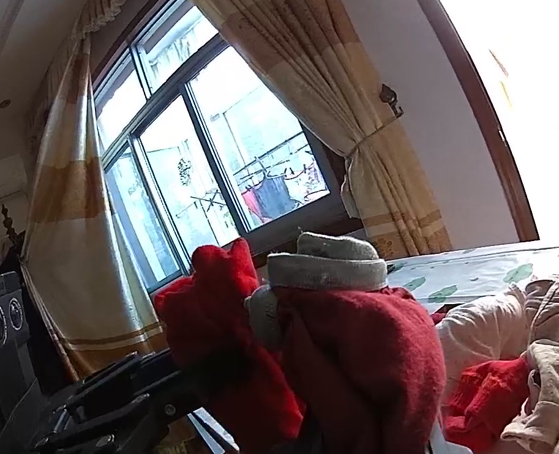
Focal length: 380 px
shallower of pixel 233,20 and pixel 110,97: pixel 233,20
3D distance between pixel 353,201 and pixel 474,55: 0.7 meters
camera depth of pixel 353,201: 1.3 meters
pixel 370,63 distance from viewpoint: 1.2 meters
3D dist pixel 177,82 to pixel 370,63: 1.0 meters
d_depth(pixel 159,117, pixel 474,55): 0.9 meters
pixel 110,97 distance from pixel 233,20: 1.3 meters
